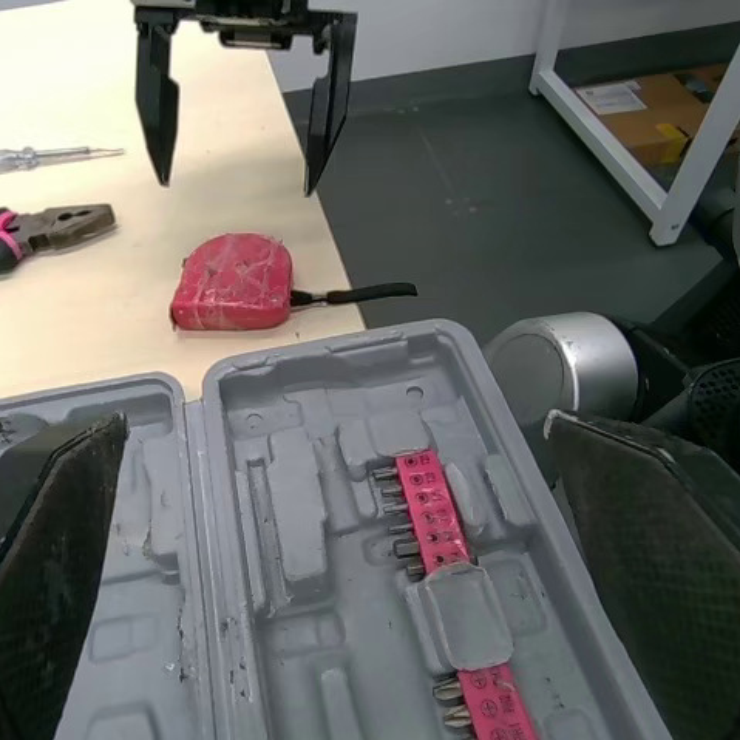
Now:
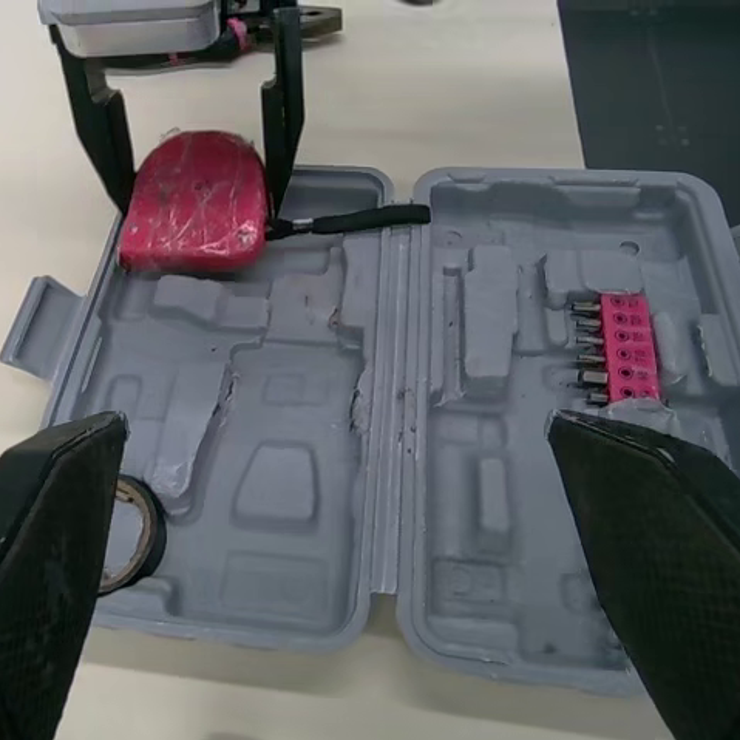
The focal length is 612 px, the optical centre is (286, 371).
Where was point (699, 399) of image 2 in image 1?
[505, 540]
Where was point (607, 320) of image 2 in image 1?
[406, 484]
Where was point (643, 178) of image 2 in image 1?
[407, 330]
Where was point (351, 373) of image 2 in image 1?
[175, 603]
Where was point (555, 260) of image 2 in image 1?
[347, 430]
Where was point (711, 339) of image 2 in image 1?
[498, 480]
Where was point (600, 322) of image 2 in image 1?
[400, 486]
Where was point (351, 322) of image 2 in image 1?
[163, 549]
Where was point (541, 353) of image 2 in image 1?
[357, 528]
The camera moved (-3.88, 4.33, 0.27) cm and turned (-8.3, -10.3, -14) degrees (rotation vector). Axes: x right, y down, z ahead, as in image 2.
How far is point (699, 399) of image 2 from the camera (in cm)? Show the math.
Same point in image 1: (505, 540)
Lens distortion: small
Without the rotation = (505, 540) rotated by (8.3, 10.3, 14) degrees = (587, 521)
Disparity in y = 521 - 399 = 122 px
Pixels from centre = 521 - 371 = 150 px
Depth = (focal length · move down - pixels from centre · move ahead) / disparity = (612 · 4.33 - 150 · 0.27) / 122 = (2649.96 - 40.5) / 122 = 2609.46 / 122 = 21.4 cm
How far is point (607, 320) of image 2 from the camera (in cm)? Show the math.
Same point in image 1: (406, 484)
Lens distortion: small
Without the rotation = (406, 484) rotated by (8.3, 10.3, 14) degrees = (499, 438)
Disparity in y = 438 - 320 = 118 px
Pixels from centre = 438 - 371 = 67 px
Depth = (focal length · move down - pixels from centre · move ahead) / disparity = (612 · 4.33 - 67 · 0.27) / 118 = (2649.96 - 18.09) / 118 = 2631.87 / 118 = 22.3 cm
